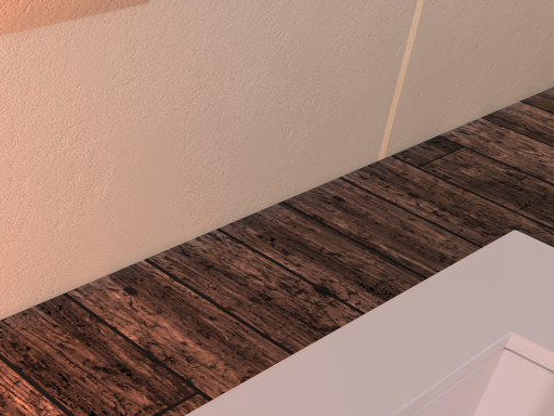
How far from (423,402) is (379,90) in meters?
1.74

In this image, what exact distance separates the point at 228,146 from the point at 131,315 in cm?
43

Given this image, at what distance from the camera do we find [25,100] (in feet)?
5.07

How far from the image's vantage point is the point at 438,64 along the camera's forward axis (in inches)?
98.9

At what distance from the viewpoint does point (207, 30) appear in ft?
5.91

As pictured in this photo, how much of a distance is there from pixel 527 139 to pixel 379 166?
1.66ft

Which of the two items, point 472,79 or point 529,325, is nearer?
point 529,325

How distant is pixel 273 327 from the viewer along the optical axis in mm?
1840

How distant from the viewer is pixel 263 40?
6.36 feet

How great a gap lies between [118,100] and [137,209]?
27 cm

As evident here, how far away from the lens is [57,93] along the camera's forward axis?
1594mm

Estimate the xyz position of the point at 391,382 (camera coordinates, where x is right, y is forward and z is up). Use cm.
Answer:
(8, 67, -12)

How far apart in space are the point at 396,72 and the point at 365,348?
1.74 metres

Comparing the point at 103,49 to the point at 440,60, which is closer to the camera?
the point at 103,49

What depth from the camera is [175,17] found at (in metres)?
1.72

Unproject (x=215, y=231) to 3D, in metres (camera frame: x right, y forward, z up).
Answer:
(-0.14, 2.12, -0.05)

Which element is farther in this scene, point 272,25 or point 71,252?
point 272,25

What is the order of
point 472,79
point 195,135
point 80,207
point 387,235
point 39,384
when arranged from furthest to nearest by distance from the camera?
point 472,79, point 387,235, point 195,135, point 80,207, point 39,384

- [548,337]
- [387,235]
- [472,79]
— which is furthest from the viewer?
[472,79]

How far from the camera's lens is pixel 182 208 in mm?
2002

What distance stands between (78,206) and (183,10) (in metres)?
0.40

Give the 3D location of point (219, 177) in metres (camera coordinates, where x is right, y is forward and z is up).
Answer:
(-0.12, 2.04, 0.06)

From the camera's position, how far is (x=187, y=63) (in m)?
1.80
